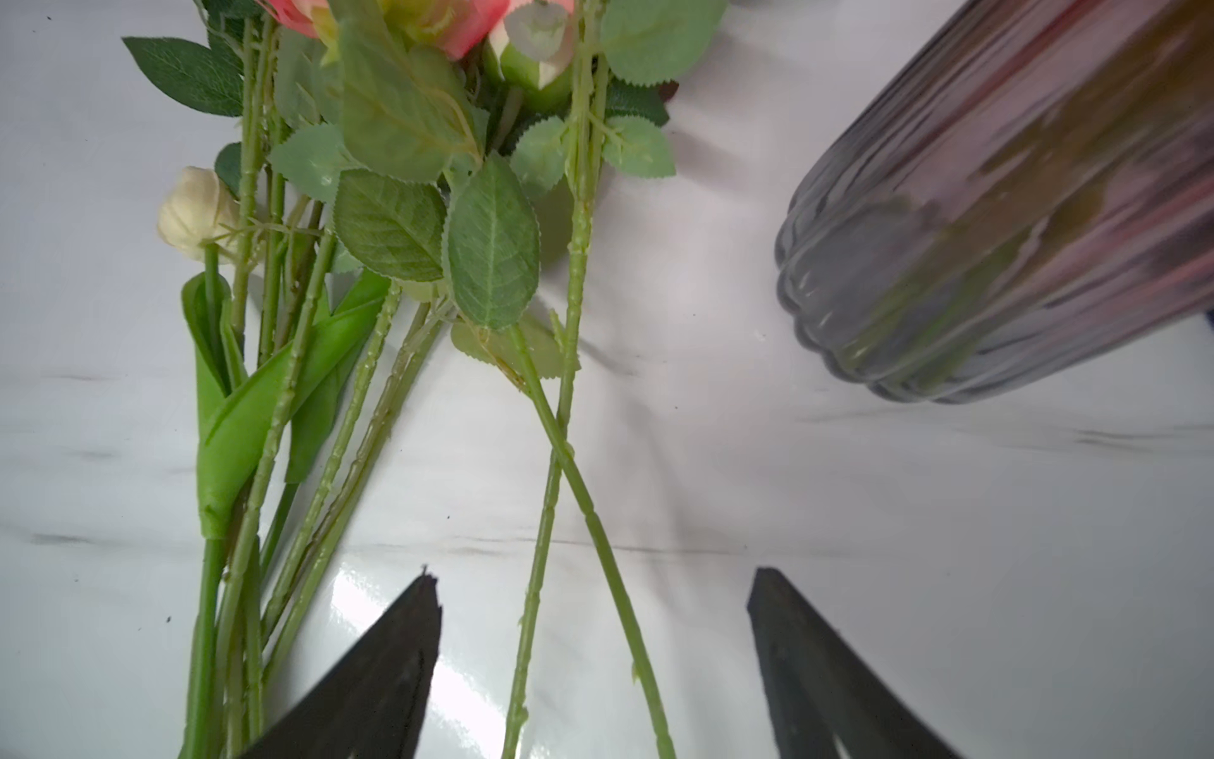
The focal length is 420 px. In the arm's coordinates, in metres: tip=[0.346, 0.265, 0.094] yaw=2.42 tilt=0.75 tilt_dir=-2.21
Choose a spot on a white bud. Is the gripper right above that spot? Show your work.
White bud: at (200, 212)
Where the gripper would land: (610, 558)
Offset right in the picture ≈ -0.183 m
Offset up in the picture ≈ 0.136 m
Picture right, in the arm's axes = (cos(yaw), sin(yaw)) = (cos(2.42), sin(2.42)) = (-0.751, 0.661)
Picture up, in the arm's axes = (-sin(yaw), cos(yaw)) = (-0.661, -0.751)
Move = offset right * picture right + offset up * picture up = -0.183 * (-0.751, 0.661) + 0.136 * (-0.661, -0.751) = (0.048, -0.223) m
New position = tip + move = (0.346, 0.265) + (0.048, -0.223) = (0.394, 0.042) m
Distance to move = sqrt(0.048^2 + (-0.223)^2) = 0.228 m
Lined up (within 0.02 m)? 0.228 >= 0.02, so no
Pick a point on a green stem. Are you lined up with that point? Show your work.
Green stem: at (427, 322)
Where the gripper would land: (610, 558)
Offset right in the picture ≈ -0.078 m
Offset up in the picture ≈ 0.089 m
Picture right, in the arm's axes = (cos(yaw), sin(yaw)) = (cos(2.42), sin(2.42)) = (-0.751, 0.661)
Picture up, in the arm's axes = (-sin(yaw), cos(yaw)) = (-0.661, -0.751)
Move = offset right * picture right + offset up * picture up = -0.078 * (-0.751, 0.661) + 0.089 * (-0.661, -0.751) = (0.000, -0.118) m
New position = tip + move = (0.346, 0.265) + (0.000, -0.118) = (0.346, 0.147) m
Distance to move = sqrt(0.000^2 + (-0.118)^2) = 0.118 m
Lined up (within 0.02 m)? 0.118 >= 0.02, so no
